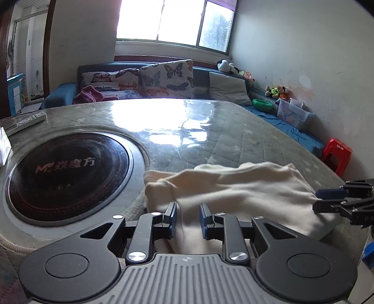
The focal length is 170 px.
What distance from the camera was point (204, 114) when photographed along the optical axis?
517 millimetres

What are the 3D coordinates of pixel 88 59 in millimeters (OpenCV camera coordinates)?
(-1094, -1176, 1435)

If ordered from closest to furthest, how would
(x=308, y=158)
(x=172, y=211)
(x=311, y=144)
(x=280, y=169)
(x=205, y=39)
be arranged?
(x=172, y=211) → (x=280, y=169) → (x=308, y=158) → (x=311, y=144) → (x=205, y=39)

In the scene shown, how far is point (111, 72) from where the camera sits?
1480 mm

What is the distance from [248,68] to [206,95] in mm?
1207

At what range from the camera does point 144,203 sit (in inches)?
8.11

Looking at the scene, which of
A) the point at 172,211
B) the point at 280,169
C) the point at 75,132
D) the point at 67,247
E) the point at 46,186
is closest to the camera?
the point at 67,247

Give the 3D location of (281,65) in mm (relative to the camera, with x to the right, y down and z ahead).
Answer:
(1399, -1476, 1993)

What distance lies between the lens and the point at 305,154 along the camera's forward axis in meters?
0.422

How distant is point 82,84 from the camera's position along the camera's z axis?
1380 millimetres

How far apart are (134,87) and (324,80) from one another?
2296 mm

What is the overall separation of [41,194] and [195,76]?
2179mm

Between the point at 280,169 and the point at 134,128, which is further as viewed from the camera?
the point at 134,128

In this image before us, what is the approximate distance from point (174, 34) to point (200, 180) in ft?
10.033

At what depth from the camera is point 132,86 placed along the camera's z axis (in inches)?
64.14

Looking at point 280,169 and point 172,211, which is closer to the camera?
point 172,211

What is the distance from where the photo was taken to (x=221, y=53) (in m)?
2.797

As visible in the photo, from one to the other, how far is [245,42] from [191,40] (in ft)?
3.209

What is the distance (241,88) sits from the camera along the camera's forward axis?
222.6 cm

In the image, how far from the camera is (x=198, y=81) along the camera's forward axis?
6.743 ft

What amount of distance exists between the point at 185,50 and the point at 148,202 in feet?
9.820

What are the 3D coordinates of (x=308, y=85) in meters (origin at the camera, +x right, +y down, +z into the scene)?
(1.604, -1.059, 1.707)

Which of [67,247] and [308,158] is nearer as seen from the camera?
[67,247]
